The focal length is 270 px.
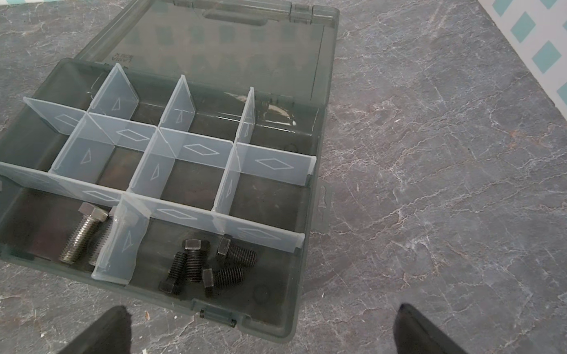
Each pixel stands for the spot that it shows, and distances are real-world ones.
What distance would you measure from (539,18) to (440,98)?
214mm

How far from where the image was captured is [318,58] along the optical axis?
35.3 cm

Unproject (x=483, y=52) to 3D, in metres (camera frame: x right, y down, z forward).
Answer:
(0.268, -0.158, 0.389)

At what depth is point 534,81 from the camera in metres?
0.369

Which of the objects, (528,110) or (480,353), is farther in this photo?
(528,110)

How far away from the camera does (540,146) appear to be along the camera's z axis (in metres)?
0.326

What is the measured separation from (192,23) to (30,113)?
0.233 meters

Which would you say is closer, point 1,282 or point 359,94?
point 1,282

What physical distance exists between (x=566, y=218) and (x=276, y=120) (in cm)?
29.9

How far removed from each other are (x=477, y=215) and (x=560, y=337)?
0.332 feet

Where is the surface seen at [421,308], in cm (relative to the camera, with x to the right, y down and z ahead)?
(11.6, 10.4, 24.5)

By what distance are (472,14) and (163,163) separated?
18.94 inches

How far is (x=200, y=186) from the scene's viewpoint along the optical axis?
277 mm

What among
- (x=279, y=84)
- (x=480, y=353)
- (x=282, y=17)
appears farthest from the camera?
(x=282, y=17)

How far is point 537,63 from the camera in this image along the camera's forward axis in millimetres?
418

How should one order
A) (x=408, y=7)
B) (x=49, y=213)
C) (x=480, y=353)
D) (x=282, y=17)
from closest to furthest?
(x=480, y=353)
(x=49, y=213)
(x=282, y=17)
(x=408, y=7)

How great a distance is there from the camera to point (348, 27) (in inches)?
15.77

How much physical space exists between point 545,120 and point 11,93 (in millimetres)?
653

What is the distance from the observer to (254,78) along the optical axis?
34.6cm

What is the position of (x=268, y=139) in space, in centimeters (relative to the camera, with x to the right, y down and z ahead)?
(-1.8, -4.0, 30.6)

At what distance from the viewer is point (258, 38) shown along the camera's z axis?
1.240 ft

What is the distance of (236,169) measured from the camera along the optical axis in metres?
0.259
